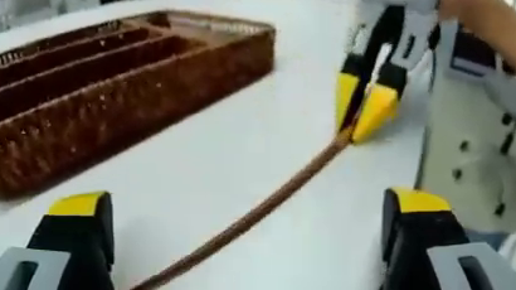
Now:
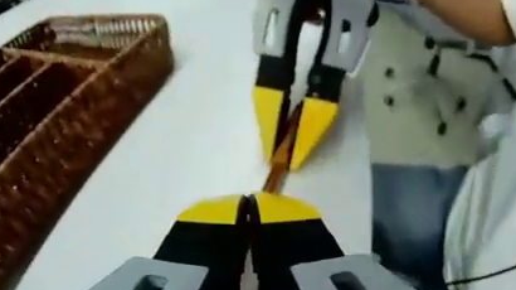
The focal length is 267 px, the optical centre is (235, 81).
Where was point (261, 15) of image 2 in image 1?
[352, 28]
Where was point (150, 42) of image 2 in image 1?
[259, 40]
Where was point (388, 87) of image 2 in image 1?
[459, 160]
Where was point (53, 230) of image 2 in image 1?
[136, 145]
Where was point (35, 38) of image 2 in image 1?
[152, 22]
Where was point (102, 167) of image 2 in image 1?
[197, 115]
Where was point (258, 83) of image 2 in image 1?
[342, 71]
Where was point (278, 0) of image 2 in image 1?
[366, 18]
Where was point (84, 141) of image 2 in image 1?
[188, 91]
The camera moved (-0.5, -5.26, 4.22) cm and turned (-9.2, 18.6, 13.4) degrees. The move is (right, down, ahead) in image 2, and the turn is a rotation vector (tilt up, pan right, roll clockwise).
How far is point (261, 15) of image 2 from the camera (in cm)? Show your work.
In image 1: (352, 28)
Lens distortion: too large to triangulate
Estimated depth: about 17.7 cm
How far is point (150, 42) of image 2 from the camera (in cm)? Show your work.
In image 1: (259, 40)
Lens distortion: small
Corrected for the turn = (259, 40) rotated by (9.2, -18.6, -13.4) degrees = (154, -2)
Parallax in y = -2 - 42 = -44 px
Pixels from centre = -2 - 81 = -83 px
Depth = (focal length * move down - pixels from centre * move ahead) / parallax = (267 * (-5.26) - (-83) * 4.22) / (-44) = (-1404.42 - (-350.26)) / (-44) = -1054.16 / (-44) = 24.0 cm
